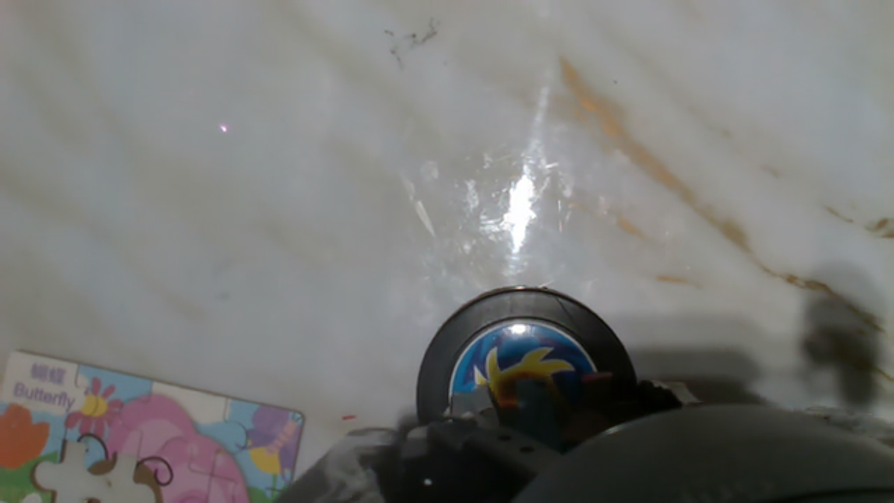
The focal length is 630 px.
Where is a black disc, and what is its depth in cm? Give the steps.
Pixel: (523, 330)
Endpoints: (422, 363), (612, 332)
Span in pixels = sqrt((612 - 422)^2 + (363 - 332)^2) = 193 px
Physical span ≈ 6.3 cm
Distance from the camera = focal length * physical span / span in pixels = 630 * 6.3 / 193 = 20.6 cm
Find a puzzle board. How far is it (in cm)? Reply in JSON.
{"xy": [213, 440], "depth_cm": 24.2}
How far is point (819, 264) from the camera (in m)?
0.228
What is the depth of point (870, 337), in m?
0.226
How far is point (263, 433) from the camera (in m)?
0.241
